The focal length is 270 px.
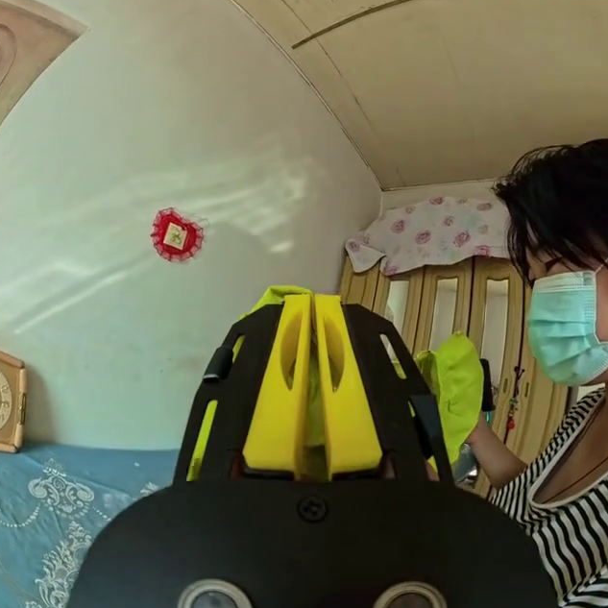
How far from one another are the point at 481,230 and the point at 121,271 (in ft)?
7.533

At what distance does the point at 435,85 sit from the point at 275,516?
2.919 metres

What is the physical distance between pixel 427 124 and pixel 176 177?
8.126 feet

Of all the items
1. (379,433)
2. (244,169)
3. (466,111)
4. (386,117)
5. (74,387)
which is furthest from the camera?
(386,117)

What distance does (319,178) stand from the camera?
2.240 metres

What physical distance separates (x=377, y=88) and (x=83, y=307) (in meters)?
2.843

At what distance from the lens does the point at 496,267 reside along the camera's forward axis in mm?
1718

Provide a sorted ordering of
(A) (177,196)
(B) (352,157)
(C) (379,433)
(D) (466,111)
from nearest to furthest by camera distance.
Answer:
(C) (379,433)
(A) (177,196)
(D) (466,111)
(B) (352,157)

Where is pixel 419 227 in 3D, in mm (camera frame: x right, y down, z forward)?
(991, -664, 2147)

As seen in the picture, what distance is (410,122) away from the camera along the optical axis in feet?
7.520

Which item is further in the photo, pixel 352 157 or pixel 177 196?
pixel 352 157

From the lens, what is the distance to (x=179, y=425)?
1.329m

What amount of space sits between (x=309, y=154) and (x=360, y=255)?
101.6 centimetres

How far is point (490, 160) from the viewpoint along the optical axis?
2334 millimetres

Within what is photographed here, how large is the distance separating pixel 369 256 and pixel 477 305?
103.2 cm

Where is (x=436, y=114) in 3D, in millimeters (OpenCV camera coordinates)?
(1300, -1875, 2088)

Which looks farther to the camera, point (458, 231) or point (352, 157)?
point (352, 157)

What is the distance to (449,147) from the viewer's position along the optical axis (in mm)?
2417

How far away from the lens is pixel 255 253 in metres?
1.724

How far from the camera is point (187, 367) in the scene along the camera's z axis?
4.539 feet

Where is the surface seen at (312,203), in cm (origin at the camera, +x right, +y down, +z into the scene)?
(7.1, -85.0, 218.5)

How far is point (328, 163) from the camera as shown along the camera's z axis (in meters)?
2.346

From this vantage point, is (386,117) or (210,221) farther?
(386,117)
